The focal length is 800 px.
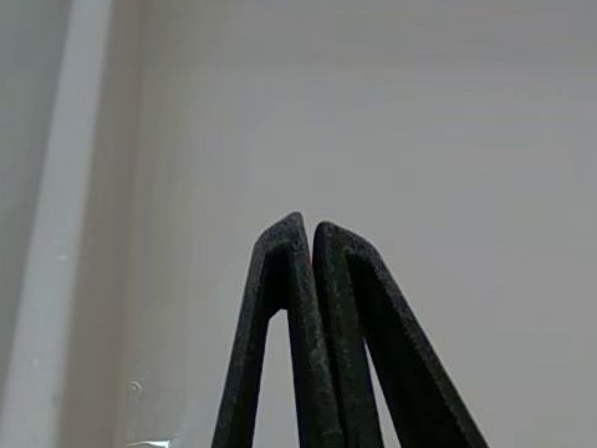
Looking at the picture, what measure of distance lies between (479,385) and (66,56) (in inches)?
7.25

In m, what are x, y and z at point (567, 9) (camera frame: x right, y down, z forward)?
(0.129, -0.102, 0.399)

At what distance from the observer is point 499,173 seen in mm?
333

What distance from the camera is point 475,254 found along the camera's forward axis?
0.31m

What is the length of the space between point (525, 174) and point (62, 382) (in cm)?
21.0

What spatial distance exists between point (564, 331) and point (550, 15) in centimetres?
17.5

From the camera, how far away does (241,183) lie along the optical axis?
1.062ft

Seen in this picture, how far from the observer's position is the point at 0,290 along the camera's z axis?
0.998 feet

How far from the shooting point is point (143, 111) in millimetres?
345

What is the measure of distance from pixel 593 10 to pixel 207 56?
0.615ft

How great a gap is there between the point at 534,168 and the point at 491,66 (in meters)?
0.06

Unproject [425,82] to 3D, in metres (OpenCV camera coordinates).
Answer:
(0.056, -0.062, 0.363)

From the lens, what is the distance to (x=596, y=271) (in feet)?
1.00

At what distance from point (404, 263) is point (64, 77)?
0.460 ft

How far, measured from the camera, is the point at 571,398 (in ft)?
0.90

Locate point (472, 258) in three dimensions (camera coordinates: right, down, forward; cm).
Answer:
(6.5, 1.3, 30.7)

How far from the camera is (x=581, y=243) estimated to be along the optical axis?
0.31 metres

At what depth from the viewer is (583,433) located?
266 millimetres
